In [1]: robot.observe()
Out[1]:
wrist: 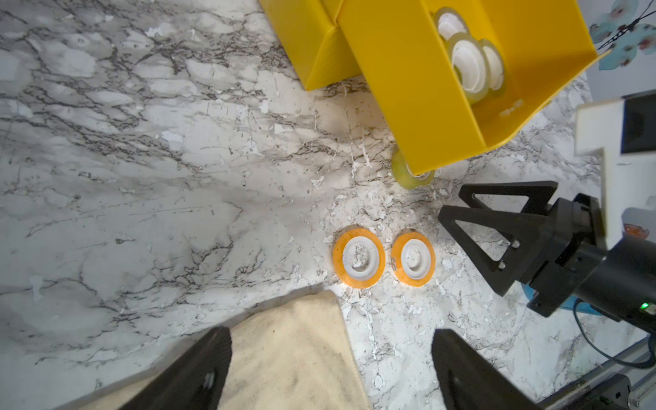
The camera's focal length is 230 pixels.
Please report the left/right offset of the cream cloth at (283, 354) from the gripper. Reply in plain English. The sideways correction needed to align the end effector with the cream cloth at (283, 354) is 1.5 in to the left.
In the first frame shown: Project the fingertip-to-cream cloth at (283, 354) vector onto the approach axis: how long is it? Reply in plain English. The forward distance from the fingertips along the gripper's pointing direction to the cream cloth at (283, 354) is 2.2 in.
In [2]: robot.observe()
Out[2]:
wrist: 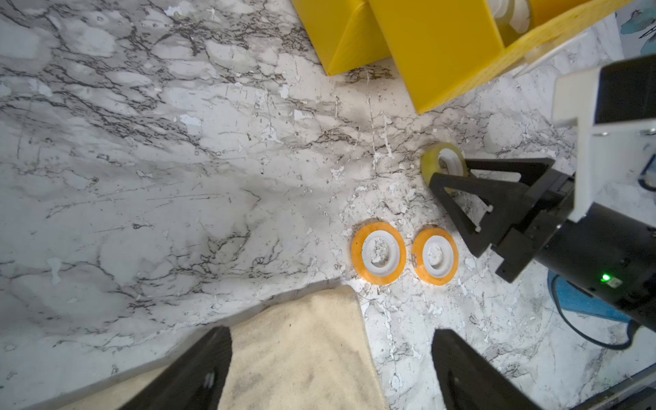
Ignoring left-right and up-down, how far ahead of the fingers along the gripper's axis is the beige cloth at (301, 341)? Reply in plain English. To be level with the beige cloth at (301, 341), the gripper must still advance 2.2 in.
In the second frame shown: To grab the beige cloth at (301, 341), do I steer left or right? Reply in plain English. For alignment with the beige cloth at (301, 341), the direction of travel is left.
